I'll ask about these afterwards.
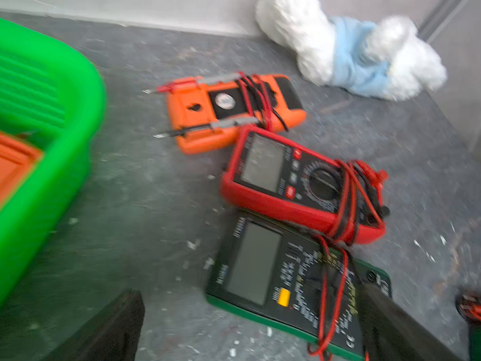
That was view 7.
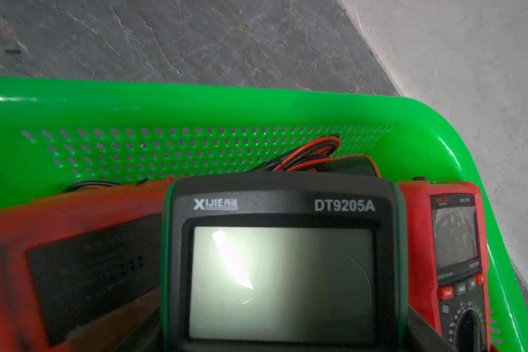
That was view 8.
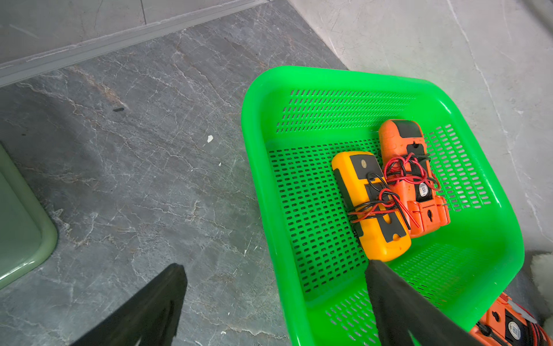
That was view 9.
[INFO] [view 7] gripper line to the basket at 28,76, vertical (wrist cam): Up 7 centimeters
